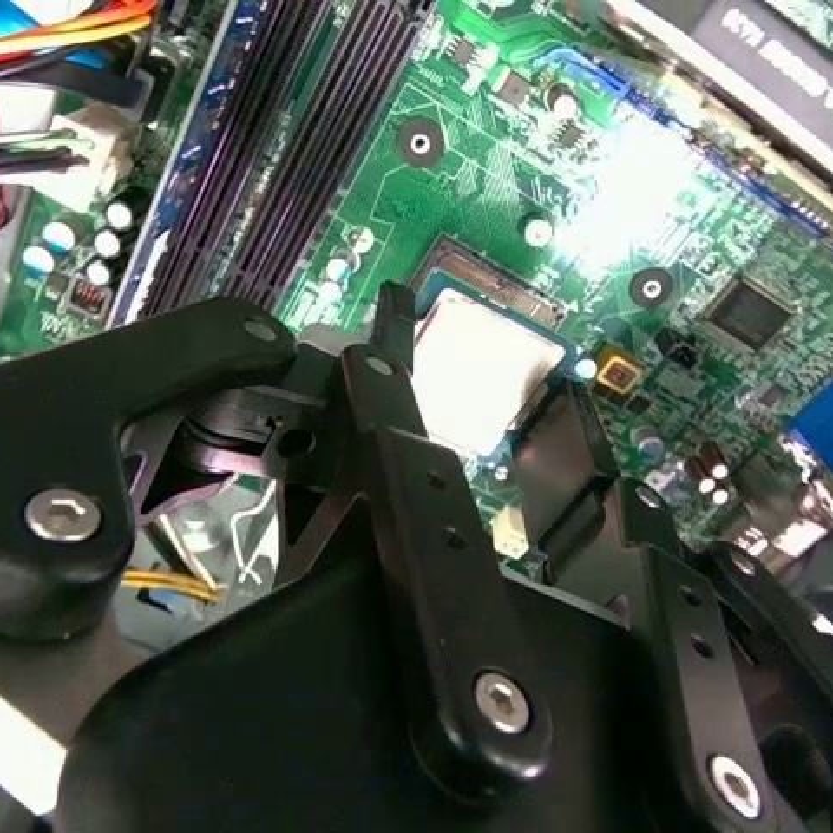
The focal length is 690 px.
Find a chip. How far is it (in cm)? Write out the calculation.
Position in the image: (745, 313)
Edges: (730, 337), (766, 293)
Span in the image = √((766 - 730)² + (337 - 293)²) = 57 px
Actual span ≈ 1.5 cm
Depth = focal length × actual span / span in the image = 690 × 1.5 / 57 = 18.2 cm
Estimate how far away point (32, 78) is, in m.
0.124
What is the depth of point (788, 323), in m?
0.196
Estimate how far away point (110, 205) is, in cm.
16.7
